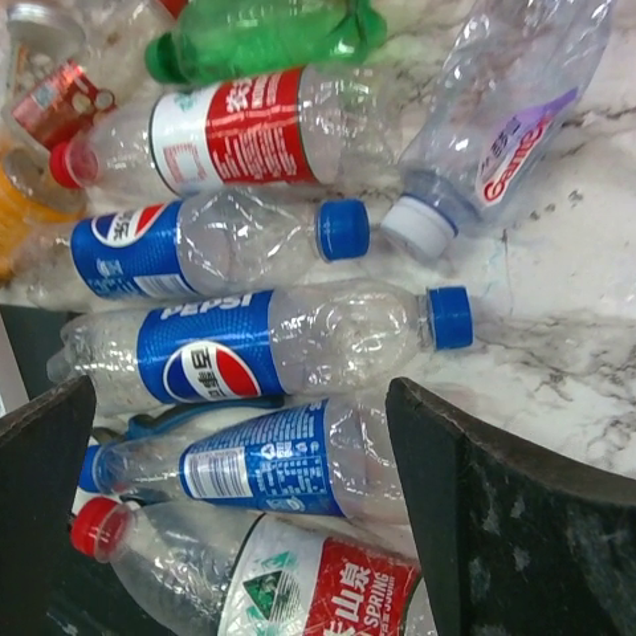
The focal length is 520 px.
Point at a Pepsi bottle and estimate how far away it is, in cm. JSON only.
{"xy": [329, 338], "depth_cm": 25.3}
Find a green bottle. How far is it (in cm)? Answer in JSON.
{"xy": [220, 40], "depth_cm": 29.0}
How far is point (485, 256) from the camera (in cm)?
26.0
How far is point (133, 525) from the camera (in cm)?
29.0
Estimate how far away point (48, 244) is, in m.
0.333
